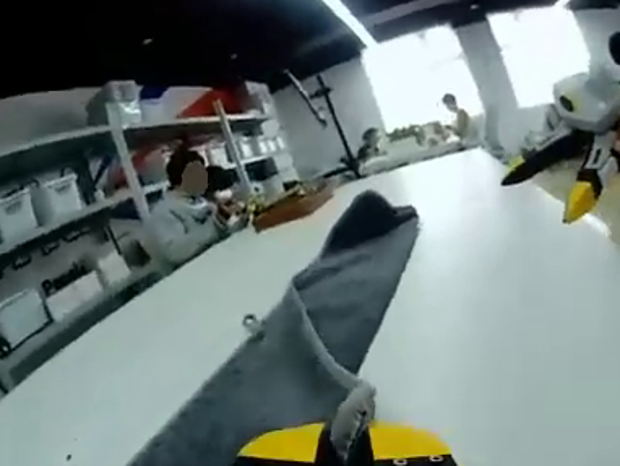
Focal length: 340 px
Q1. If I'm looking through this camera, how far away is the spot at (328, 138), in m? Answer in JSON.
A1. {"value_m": 5.86}

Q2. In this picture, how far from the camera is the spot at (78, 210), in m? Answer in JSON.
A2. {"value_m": 1.87}

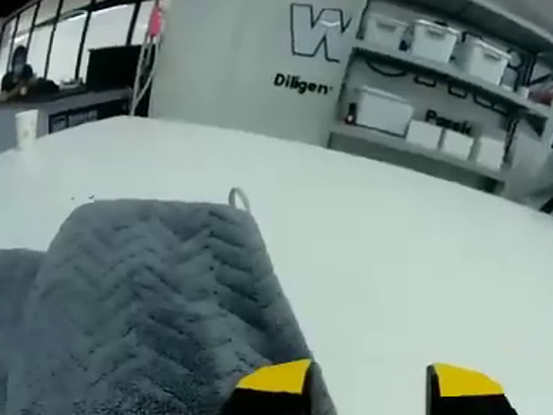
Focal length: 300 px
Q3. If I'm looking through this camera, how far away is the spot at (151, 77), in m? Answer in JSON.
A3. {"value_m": 2.38}

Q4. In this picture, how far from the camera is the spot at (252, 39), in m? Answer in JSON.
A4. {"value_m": 2.30}

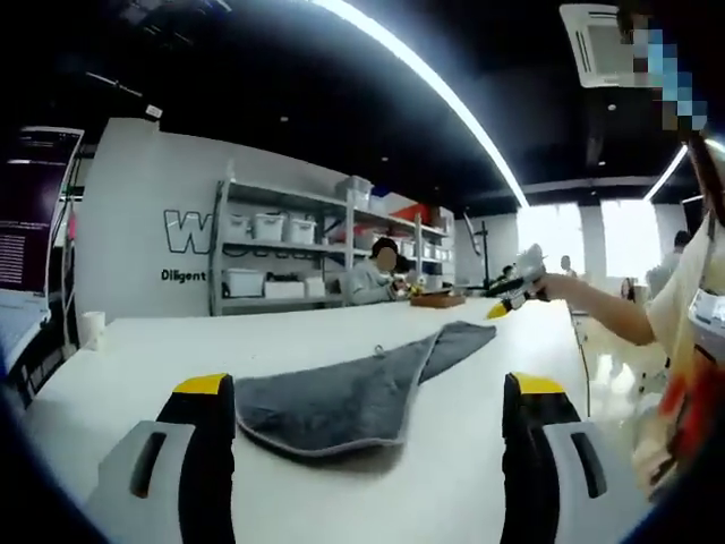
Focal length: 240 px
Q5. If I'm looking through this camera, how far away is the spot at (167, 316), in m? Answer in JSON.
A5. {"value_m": 1.83}

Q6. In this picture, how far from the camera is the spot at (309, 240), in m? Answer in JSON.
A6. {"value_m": 2.49}

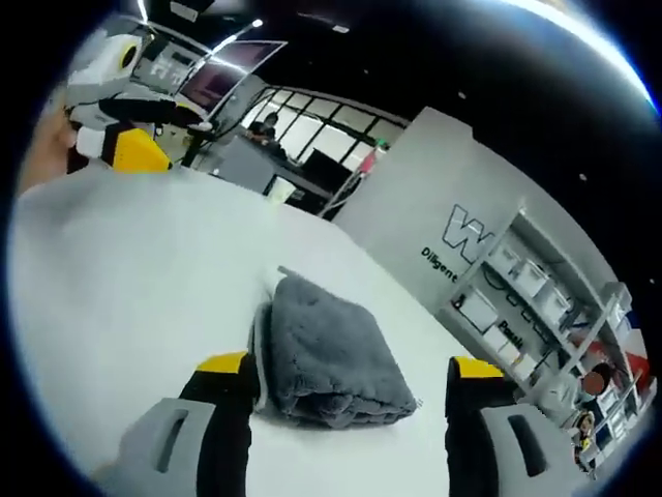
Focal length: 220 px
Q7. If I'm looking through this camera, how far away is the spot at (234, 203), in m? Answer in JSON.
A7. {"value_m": 0.47}

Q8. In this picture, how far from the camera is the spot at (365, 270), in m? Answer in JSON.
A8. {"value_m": 0.73}

